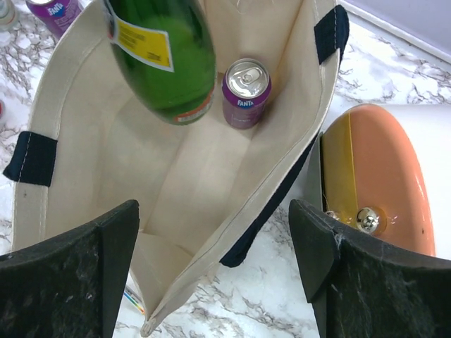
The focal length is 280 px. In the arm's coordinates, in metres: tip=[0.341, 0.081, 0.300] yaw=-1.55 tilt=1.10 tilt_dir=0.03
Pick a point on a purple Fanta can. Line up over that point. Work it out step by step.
Purple Fanta can: pixel (57, 14)
Where the gripper would land: (224, 222)
Gap right in the image ≈ -0.233 m
Gap up in the image ≈ 0.291 m
Image right, in the arm's axes = (cos(yaw), sin(yaw)) = (cos(-1.55), sin(-1.55)) = (0.021, -1.000)
Image up, in the arm's axes = (-sin(yaw), cos(yaw)) = (1.000, 0.021)
Move = gap right × image right + gap up × image up = -0.233 × (0.021, -1.000) + 0.291 × (1.000, 0.021) = (0.286, 0.239) m
New position = tip + move = (0.341, 0.081) + (0.286, 0.239) = (0.627, 0.320) m
Length of the move = √(0.286² + 0.239²) = 0.373 m
Lined up before moving (within 0.02 m)? 0.373 ≥ 0.02, so no
